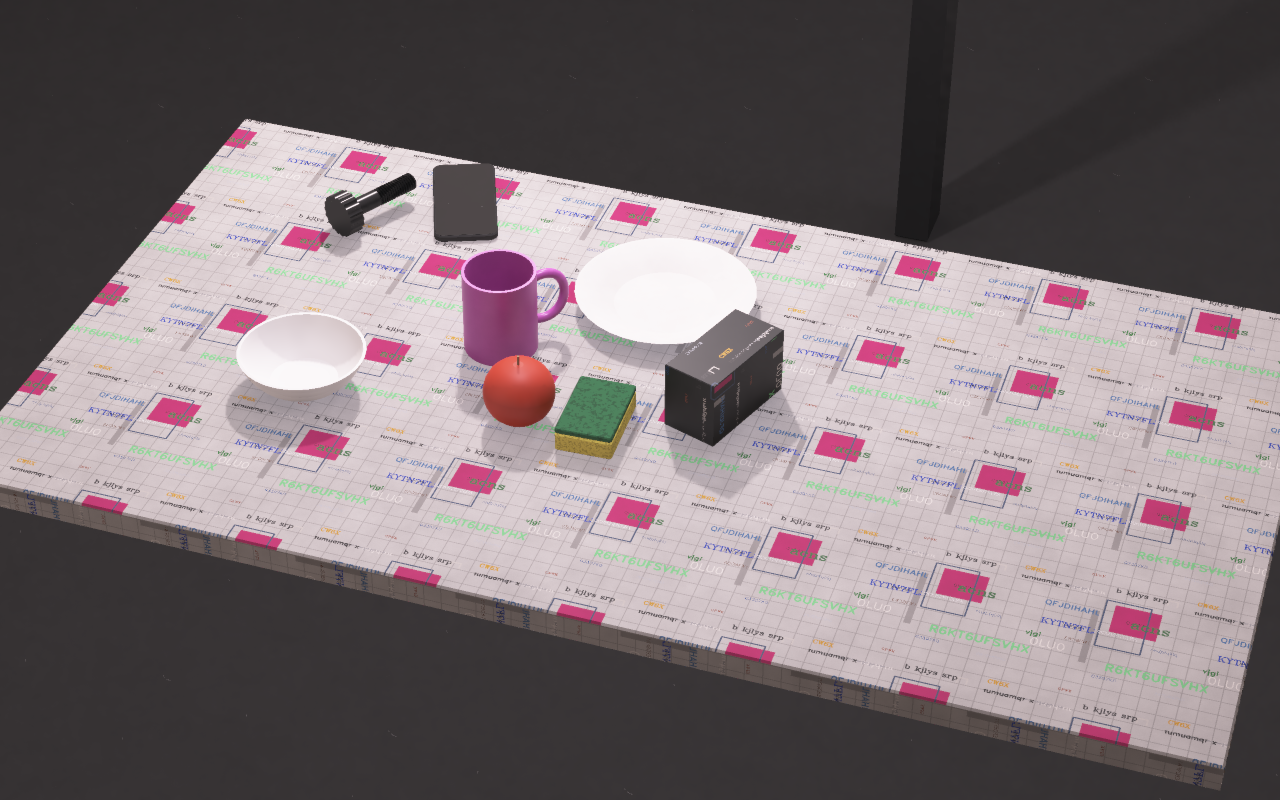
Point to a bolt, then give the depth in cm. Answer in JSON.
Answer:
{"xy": [354, 208], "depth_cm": 292.2}

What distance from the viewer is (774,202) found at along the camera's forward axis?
4.635 metres

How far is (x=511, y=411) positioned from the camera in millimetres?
2652

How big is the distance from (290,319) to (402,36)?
2.375 m

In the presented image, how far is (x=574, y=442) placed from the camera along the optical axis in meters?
2.647

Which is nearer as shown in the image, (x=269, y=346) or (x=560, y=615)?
(x=560, y=615)

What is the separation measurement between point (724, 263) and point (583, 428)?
32.9 centimetres

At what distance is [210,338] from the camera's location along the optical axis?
2802mm

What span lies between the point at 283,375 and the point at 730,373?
461 millimetres

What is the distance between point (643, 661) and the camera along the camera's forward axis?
12.273ft

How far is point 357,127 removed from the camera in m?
4.815

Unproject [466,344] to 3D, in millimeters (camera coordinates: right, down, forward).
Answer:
(-177, -57, 2777)

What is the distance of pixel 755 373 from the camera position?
8.791 ft

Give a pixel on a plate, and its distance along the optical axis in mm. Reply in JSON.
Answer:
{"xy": [663, 289], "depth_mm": 2868}

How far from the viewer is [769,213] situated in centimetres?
460.9

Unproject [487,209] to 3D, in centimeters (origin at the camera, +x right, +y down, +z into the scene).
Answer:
(-16.7, -20.9, 297.7)

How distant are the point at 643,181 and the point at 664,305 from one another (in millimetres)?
1860

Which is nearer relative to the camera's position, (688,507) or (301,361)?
(688,507)

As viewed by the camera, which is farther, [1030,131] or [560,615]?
[1030,131]
